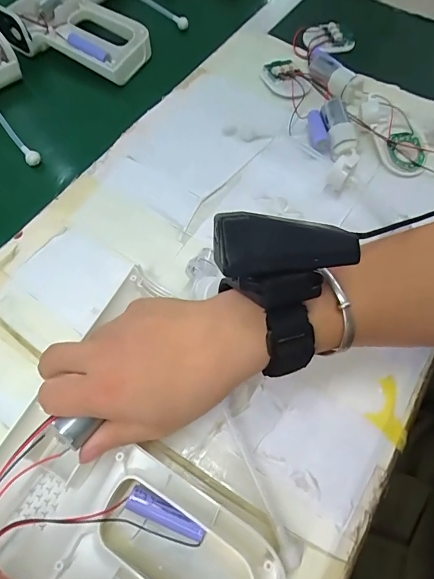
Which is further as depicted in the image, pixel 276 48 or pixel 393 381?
pixel 276 48

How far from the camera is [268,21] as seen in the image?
0.690 metres

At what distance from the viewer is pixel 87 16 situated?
0.484 meters

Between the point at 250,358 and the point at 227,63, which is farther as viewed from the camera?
the point at 227,63

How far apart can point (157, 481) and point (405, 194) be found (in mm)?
322

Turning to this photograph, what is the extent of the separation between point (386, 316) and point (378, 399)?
79 mm

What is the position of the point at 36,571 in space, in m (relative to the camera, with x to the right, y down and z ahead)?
(-0.103, 0.162, 0.236)

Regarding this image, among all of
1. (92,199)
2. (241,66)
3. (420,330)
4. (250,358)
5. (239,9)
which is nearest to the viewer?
(250,358)

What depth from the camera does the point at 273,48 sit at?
45.1cm

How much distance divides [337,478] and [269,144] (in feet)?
0.965

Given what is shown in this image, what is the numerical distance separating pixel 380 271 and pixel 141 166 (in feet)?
0.778

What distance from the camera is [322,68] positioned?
1.371ft

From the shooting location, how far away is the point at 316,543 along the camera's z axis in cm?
24.9

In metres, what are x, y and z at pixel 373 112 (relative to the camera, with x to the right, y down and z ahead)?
(0.156, -0.176, 0.389)

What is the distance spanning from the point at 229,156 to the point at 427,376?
25.6 centimetres

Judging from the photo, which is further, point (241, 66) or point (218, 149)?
point (241, 66)

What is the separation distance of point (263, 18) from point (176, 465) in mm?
740

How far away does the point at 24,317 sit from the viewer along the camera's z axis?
312mm

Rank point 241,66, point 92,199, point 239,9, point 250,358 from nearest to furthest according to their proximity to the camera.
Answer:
point 250,358 < point 92,199 < point 241,66 < point 239,9

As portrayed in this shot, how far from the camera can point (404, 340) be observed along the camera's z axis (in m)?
0.248

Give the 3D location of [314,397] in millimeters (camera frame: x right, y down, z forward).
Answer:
(69, 76, 284)

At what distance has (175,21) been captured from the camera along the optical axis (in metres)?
0.500

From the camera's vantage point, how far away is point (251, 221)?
0.612 ft
